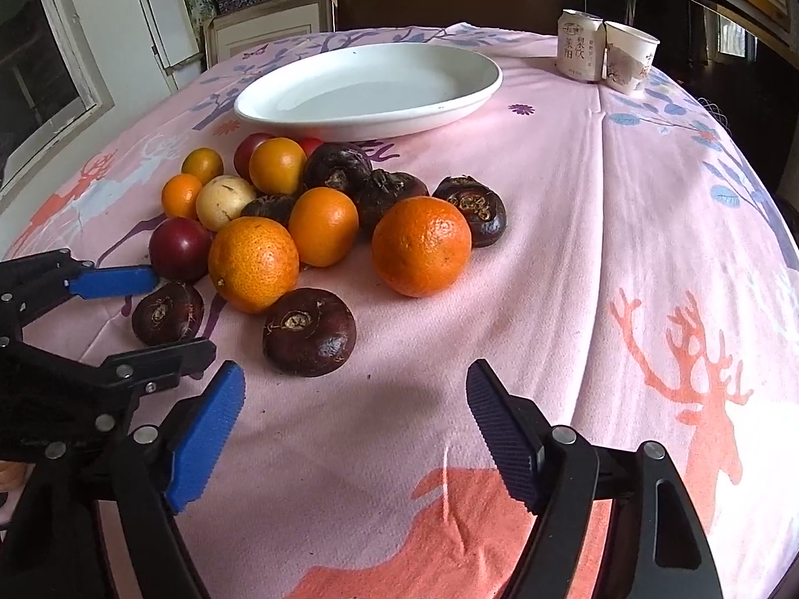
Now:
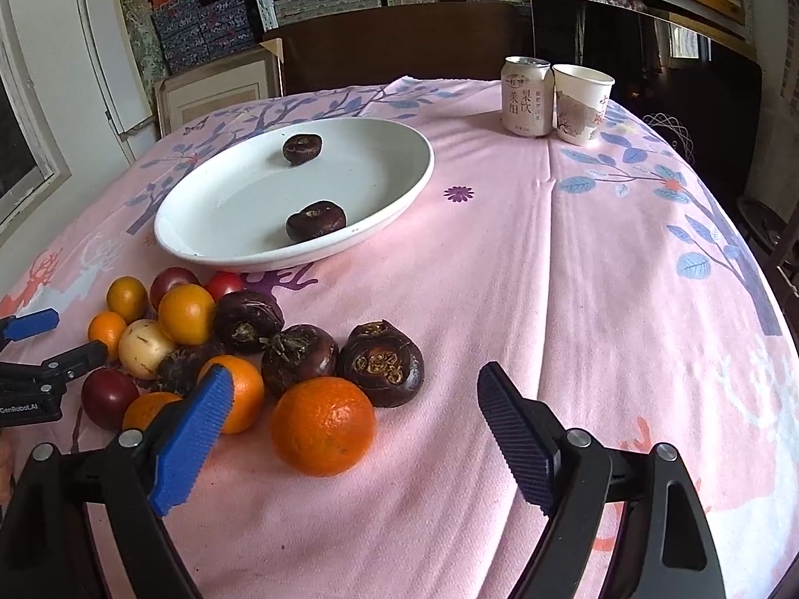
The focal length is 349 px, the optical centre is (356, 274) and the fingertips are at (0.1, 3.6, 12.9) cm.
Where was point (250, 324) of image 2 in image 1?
[344, 172]
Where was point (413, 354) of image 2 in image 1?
[497, 201]
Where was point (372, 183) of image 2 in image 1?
[443, 91]
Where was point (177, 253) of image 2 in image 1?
[264, 120]
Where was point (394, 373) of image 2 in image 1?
[483, 211]
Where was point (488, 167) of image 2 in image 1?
[545, 95]
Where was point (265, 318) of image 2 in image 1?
[359, 167]
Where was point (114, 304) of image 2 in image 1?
[192, 169]
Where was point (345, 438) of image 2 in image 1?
[450, 245]
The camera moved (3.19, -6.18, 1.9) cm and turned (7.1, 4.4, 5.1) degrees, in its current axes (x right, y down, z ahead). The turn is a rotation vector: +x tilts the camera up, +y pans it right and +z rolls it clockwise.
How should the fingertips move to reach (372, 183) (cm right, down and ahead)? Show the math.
Same point in image 1: (443, 91)
Lens distortion: too large to triangulate
Depth ~ 30.6 cm
Right of the camera = (x - centre x) * depth / focal length = (372 - 356) * 30.6 / 349 = 1.4 cm
Down from the camera = (y - centre y) * depth / focal length = (183 - 274) * 30.6 / 349 = -8.0 cm
From the fingertips = (right, down, depth) - fingertips = (1.4, -8.0, 30.6) - (0.1, 3.6, 12.9) = (1.3, -11.6, 17.7) cm
Between the fingers? no
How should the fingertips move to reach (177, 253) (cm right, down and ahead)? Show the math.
Same point in image 1: (264, 120)
Lens distortion: too large to triangulate
Depth ~ 22.1 cm
Right of the camera ~ -12.6 cm
Down from the camera ~ -1.4 cm
From the fingertips = (right, down, depth) - fingertips = (-12.6, -1.4, 22.1) - (0.1, 3.6, 12.9) = (-12.7, -5.0, 9.2) cm
Between the fingers? no
